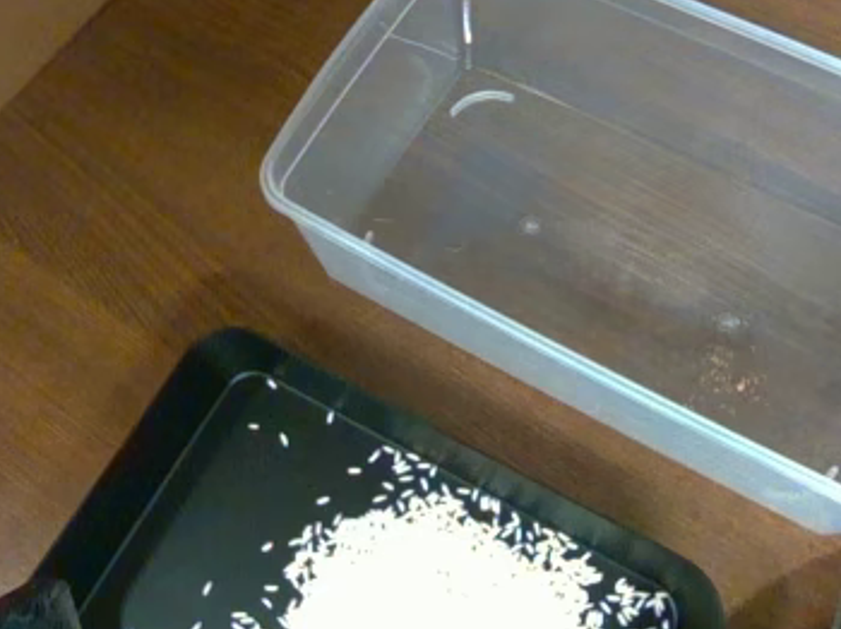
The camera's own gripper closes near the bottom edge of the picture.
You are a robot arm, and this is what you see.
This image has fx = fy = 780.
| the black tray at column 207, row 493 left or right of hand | left |
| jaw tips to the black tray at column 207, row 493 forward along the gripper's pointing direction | 0.243 metres |
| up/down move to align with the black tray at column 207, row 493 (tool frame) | down 0.166 metres |
